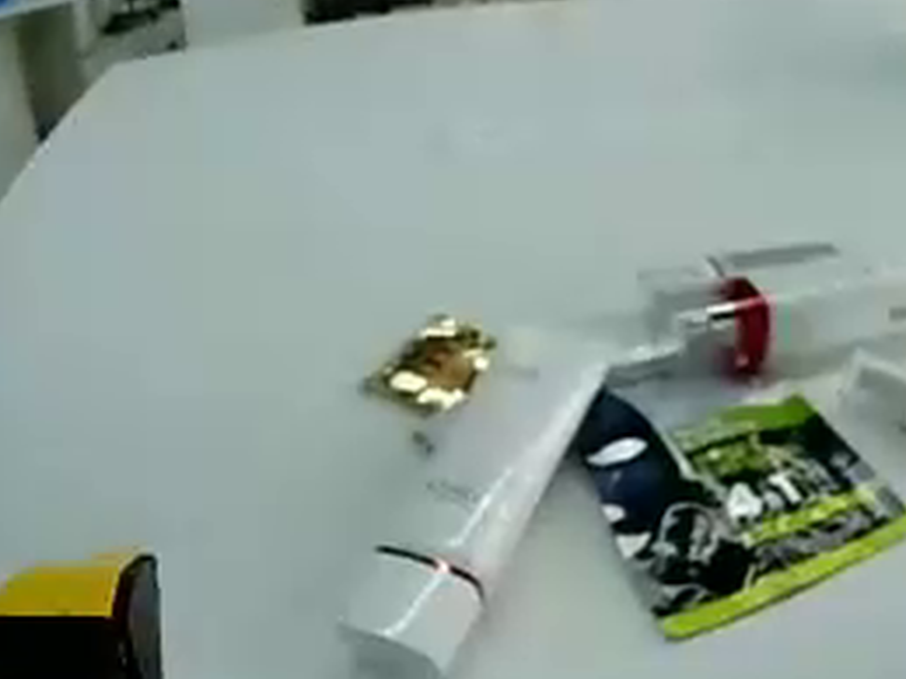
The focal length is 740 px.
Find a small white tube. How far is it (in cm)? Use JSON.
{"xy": [439, 558], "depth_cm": 23.6}
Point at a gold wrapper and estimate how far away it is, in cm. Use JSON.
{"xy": [432, 372], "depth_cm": 36.5}
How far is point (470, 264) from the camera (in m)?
0.459
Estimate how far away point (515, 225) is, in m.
0.505
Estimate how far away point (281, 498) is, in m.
0.292
